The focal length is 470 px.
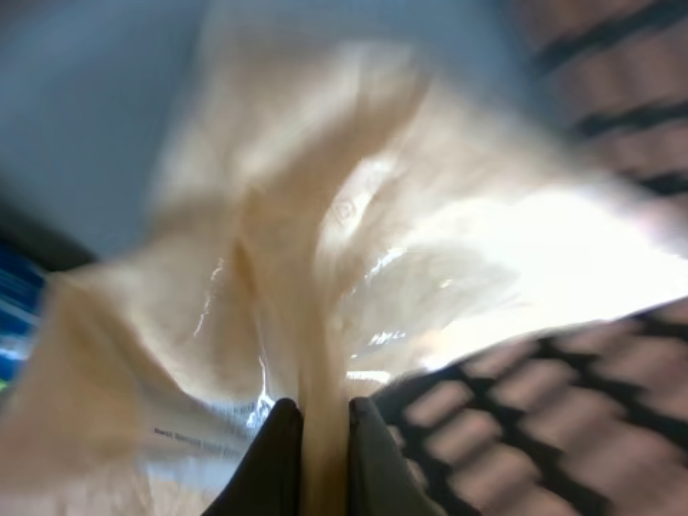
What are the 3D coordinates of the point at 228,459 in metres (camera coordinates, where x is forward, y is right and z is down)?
(0.205, -0.052, 0.090)

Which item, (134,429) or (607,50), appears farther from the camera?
(134,429)

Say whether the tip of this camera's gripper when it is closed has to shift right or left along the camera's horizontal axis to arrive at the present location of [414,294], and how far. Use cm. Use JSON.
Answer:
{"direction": "right", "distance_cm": 3.7}

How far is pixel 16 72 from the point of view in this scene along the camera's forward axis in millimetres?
164

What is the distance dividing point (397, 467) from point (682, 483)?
11.4cm

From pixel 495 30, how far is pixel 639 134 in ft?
0.230

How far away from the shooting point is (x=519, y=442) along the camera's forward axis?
0.552 feet

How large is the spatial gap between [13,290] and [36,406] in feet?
0.168

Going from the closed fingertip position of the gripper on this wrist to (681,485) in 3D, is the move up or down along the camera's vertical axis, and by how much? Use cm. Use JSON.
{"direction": "down", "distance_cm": 2.9}

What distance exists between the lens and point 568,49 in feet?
0.622

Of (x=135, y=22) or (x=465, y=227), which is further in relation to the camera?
(x=465, y=227)

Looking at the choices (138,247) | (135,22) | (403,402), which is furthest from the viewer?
(403,402)

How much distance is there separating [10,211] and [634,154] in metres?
0.251

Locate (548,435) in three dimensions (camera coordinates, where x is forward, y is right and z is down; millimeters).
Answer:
(164, 70, 61)

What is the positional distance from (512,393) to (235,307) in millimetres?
115

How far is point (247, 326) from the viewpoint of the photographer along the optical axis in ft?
0.629

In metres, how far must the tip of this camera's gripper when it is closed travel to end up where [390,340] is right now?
0.114

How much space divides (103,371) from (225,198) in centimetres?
9.1

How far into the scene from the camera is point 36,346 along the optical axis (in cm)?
18.5

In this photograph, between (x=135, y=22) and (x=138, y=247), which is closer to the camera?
(x=135, y=22)

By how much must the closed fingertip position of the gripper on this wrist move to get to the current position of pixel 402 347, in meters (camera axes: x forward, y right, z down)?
(0.112, 0.032, 0.005)

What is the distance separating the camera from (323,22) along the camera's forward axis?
0.620 ft

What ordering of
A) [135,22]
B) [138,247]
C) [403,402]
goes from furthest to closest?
1. [403,402]
2. [138,247]
3. [135,22]

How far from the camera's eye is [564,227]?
8.19 inches

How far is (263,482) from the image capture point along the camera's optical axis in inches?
2.40

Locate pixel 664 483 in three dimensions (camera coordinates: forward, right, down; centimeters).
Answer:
(13.5, 9.0, 6.4)

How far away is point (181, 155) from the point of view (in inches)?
7.34
